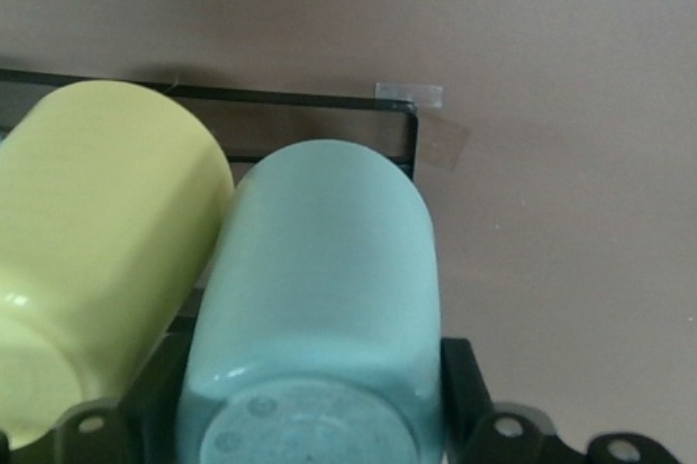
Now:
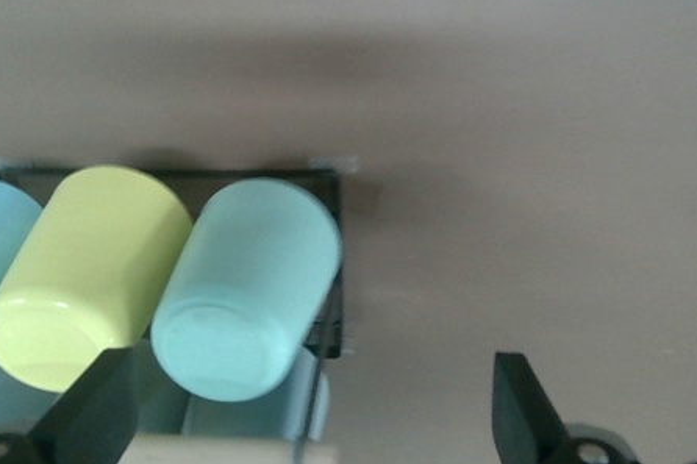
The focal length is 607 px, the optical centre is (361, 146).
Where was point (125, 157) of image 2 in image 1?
[119, 64]
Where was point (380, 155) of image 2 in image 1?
[475, 87]
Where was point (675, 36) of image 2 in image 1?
out of view
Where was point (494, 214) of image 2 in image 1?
[614, 178]
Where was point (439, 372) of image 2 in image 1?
[509, 371]
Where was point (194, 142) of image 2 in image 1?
[216, 50]
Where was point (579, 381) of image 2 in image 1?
[678, 390]
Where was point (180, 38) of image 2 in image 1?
out of view
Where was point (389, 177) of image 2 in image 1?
[484, 118]
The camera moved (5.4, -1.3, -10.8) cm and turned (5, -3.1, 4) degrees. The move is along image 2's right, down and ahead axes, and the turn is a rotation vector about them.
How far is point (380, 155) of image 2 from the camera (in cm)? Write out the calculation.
Same point in image 1: (475, 87)
Lens distortion: small
With the camera's turn undone = (475, 87) rotated by (-5, 3.1, -4) degrees = (506, 131)
Shift in x = 506 − 380 = 126 px
Pixels from centre = 506 − 361 = 145 px
Depth = (focal length × move right − pixels from centre × move ahead) / shift = (607 × 5.4 − 145 × (-10.8)) / 126 = (3277.8 − (-1566)) / 126 = 4843.8 / 126 = 38.4 cm
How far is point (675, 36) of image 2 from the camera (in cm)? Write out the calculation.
Same point in image 1: out of view, so can't triangulate
Estimated depth ≈ 35.7 cm
